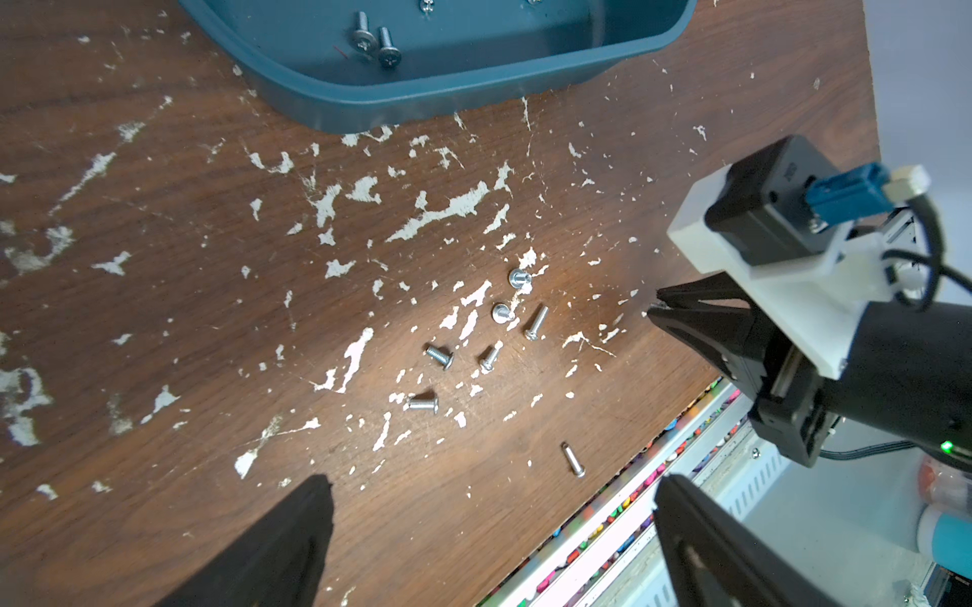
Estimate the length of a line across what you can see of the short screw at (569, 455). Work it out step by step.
Actual span ≈ 2.7 cm
Opposite edges: (561, 443), (583, 476)
Span in the image = √((583 − 561)² + (476 − 443)²) = 40 px
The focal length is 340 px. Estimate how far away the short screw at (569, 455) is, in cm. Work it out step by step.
Depth = focal length × actual span ÷ span in the image = 340 × 2.7 ÷ 40 = 23.0 cm
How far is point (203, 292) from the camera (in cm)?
15.3
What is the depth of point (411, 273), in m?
0.191
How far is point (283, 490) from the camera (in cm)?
16.9
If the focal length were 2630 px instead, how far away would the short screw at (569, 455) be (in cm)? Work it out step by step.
Depth = focal length × actual span ÷ span in the image = 2630 × 2.7 ÷ 40 = 177.5 cm
